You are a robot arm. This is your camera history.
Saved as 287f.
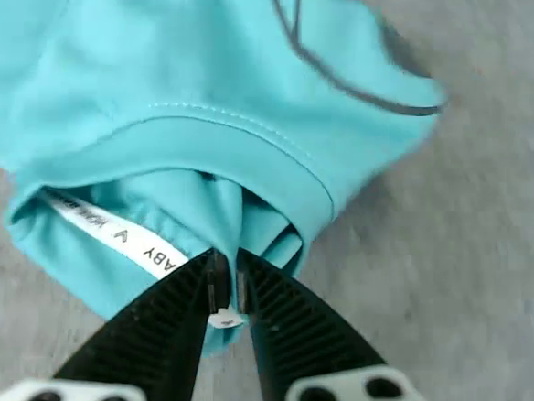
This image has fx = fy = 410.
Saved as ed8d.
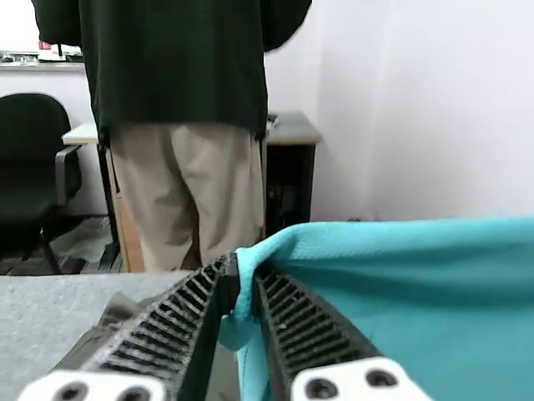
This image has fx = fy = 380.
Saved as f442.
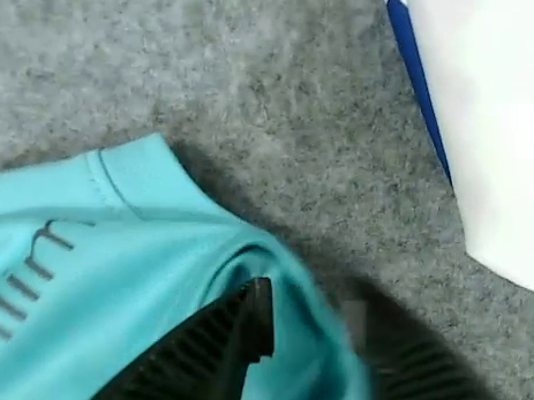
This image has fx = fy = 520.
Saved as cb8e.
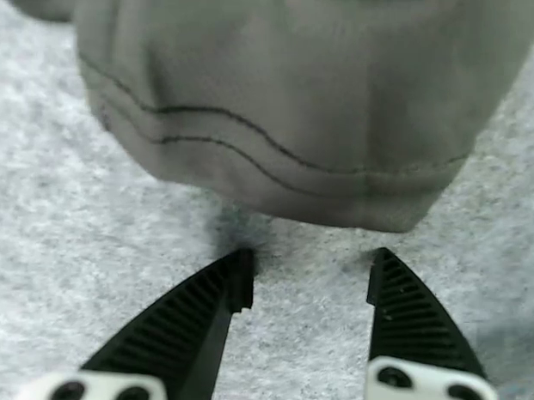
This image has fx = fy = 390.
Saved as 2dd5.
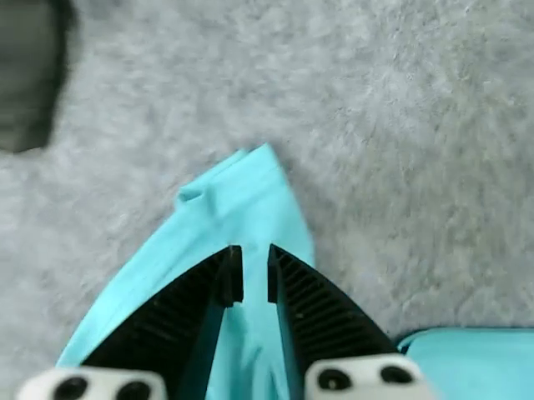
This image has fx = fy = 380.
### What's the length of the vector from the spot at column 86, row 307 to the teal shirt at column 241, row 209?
11.9 centimetres

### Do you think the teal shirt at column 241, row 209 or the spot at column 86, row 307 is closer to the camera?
The teal shirt at column 241, row 209

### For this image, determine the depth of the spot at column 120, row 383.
7.2 centimetres

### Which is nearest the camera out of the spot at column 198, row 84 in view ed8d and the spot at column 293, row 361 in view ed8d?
The spot at column 293, row 361 in view ed8d

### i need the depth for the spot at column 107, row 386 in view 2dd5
7.2 centimetres

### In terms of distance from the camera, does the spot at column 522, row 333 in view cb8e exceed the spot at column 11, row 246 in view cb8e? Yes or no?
Yes

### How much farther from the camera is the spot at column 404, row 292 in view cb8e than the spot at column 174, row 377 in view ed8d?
2.3 centimetres

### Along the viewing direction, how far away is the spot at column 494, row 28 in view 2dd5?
15.5 centimetres

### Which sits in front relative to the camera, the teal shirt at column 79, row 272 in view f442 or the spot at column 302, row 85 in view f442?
The teal shirt at column 79, row 272 in view f442

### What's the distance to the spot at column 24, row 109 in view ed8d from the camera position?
160.3 centimetres

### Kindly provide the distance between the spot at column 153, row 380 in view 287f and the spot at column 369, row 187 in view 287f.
23.9 centimetres

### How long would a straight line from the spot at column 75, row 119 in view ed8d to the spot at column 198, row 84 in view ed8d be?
130.7 centimetres

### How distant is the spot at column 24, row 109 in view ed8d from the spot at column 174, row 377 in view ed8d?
184.6 centimetres

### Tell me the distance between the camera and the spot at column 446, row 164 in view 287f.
30.1 centimetres

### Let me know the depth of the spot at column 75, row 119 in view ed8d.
181.3 centimetres

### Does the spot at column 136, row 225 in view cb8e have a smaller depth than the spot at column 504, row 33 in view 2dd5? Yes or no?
Yes

